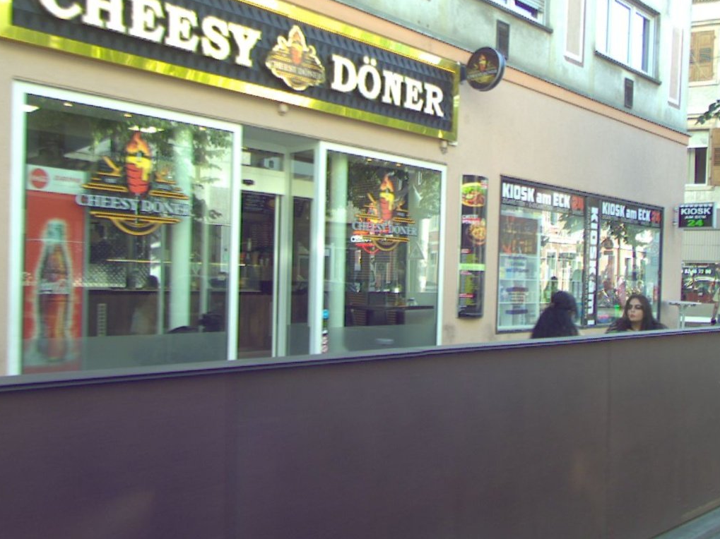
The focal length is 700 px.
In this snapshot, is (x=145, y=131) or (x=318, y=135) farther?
(x=318, y=135)

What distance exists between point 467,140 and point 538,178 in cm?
181

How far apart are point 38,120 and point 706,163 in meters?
29.1

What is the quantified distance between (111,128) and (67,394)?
234 inches

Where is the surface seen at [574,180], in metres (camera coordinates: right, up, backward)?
(3.58, 1.42, -12.11)

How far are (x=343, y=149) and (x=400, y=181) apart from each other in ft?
7.77

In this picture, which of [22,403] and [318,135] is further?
[318,135]

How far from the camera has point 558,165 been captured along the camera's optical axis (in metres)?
11.7

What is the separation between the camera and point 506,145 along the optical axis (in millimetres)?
10675

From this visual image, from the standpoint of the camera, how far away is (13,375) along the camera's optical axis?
5710mm

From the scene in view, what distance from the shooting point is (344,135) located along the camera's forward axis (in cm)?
837

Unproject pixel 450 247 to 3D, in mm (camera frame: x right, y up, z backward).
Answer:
(1232, 280, -9843)

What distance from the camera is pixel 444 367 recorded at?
976 cm

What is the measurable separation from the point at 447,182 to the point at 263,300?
10.6ft

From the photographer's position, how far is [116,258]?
32.7 ft

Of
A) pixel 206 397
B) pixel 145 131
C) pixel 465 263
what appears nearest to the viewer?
pixel 145 131

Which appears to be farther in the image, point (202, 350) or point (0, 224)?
point (202, 350)

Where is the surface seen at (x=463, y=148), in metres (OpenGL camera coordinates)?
(1.43, 1.62, -9.97)

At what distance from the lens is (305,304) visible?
12.3 meters

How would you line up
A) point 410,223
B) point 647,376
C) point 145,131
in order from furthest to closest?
point 410,223
point 145,131
point 647,376

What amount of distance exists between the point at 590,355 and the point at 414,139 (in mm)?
5873

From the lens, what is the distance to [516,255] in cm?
1112

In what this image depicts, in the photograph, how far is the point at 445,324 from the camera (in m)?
9.79
